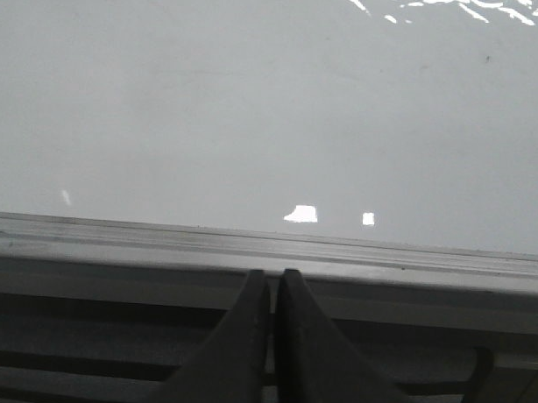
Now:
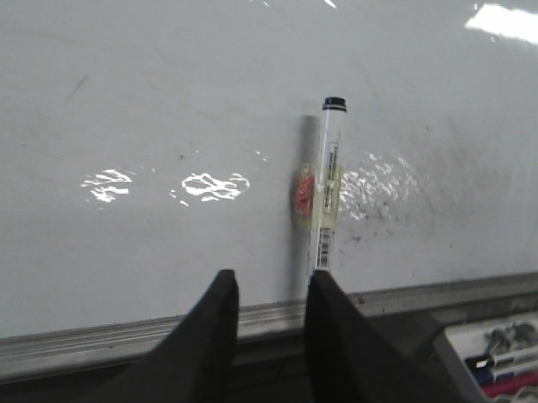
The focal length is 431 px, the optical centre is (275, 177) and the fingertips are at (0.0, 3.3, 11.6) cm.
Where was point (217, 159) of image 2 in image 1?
[533, 65]
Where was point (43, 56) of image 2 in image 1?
out of view
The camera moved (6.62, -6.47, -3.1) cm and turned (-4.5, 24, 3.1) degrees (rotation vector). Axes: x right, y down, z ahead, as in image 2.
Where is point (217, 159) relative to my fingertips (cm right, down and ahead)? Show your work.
Match in image 1: (533, 65)
Lens distortion: small
Without the rotation = (533, 65) rotated by (4.5, -24, -3.1) degrees = (324, 38)
Disparity in y = 38 - 159 = -121 px
Pixels from centre = 38 - 177 = -139 px
Depth = (focal length * move down - pixels from centre * move ahead) / disparity = (431 * (-6.47) - (-139) * (-3.1)) / (-121) = (-2788.57 - 430.9) / (-121) = -3219.47 / (-121) = 26.6 cm
Right of the camera = (x - centre x) * depth / focal length = (217 - 275) * 26.6 / 431 = -3.6 cm
Down from the camera = (y - centre y) * depth / focal length = (159 - 177) * 26.6 / 431 = -1.1 cm
Offset = (right, down, depth) - fingertips = (-3.6, -1.1, 26.6) - (0.0, 3.3, 11.6) = (-3.6, -4.4, 15.0) cm
If I closed now, would that point be between the fingertips? no
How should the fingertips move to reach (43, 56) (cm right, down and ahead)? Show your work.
Match in image 1: out of view, so can't triangulate
Depth by eye: about 21.9 cm
Right of the camera = (x - centre x) * depth / focal length = (43 - 275) * 21.9 / 431 = -11.8 cm
Down from the camera = (y - centre y) * depth / focal length = (56 - 177) * 21.9 / 431 = -6.1 cm
Offset = (right, down, depth) - fingertips = (-11.8, -6.1, 21.9) - (0.0, 3.3, 11.6) = (-11.8, -9.4, 10.3) cm
If I closed now, would that point be between the fingertips? no
